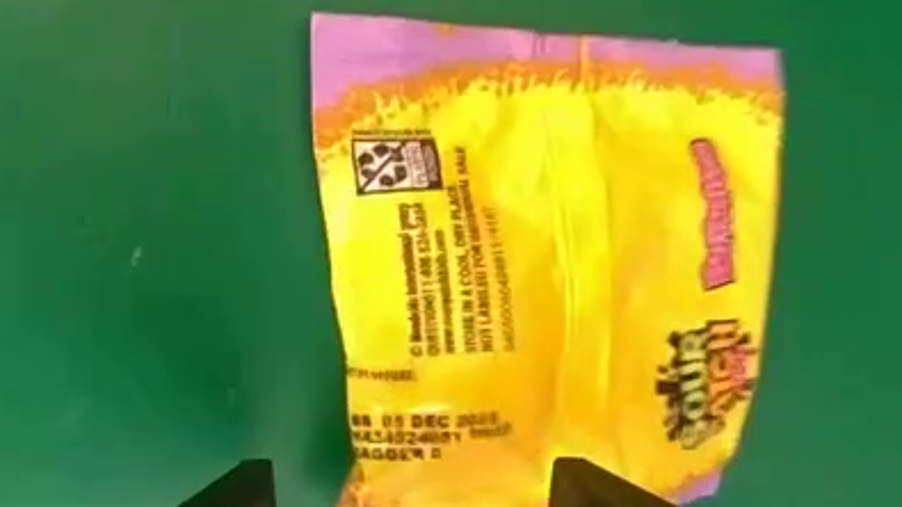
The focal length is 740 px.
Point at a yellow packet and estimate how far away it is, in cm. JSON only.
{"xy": [544, 282], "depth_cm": 11.6}
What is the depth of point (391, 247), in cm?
11.1
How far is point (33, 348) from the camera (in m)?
0.111
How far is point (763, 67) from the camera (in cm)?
12.7
